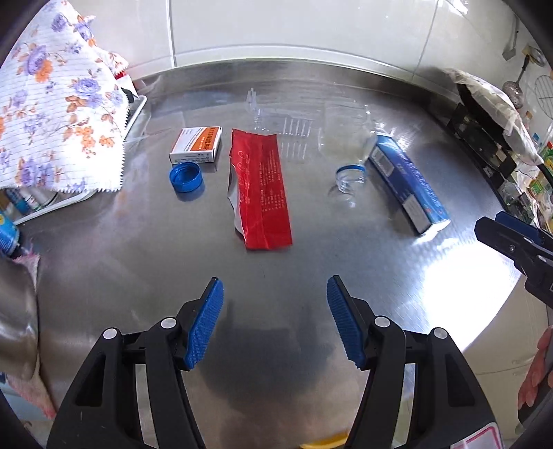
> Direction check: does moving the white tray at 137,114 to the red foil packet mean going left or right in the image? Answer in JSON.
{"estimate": "right"}
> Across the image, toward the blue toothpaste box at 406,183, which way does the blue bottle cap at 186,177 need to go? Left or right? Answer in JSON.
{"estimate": "right"}
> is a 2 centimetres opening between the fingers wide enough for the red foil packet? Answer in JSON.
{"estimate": false}
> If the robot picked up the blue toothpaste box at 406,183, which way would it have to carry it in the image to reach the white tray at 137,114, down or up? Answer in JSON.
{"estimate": "up"}
